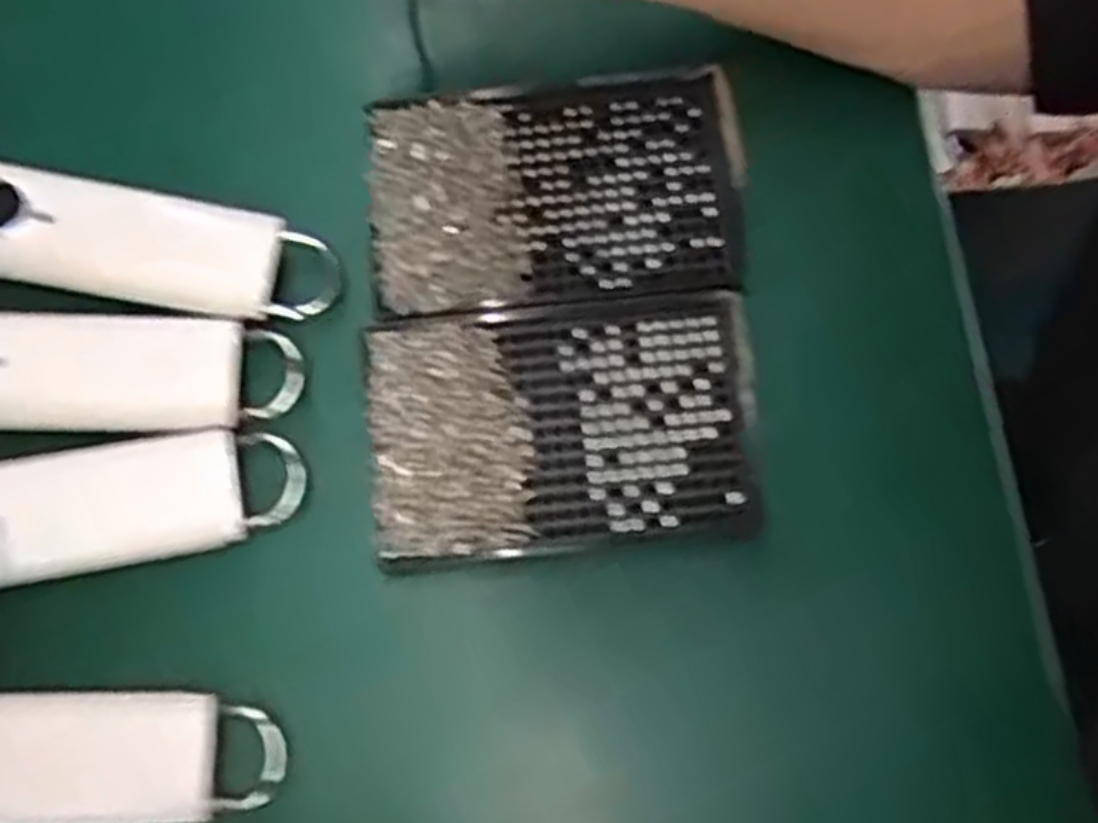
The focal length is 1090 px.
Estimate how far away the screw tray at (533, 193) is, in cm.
40.4
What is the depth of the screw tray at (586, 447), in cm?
38.5
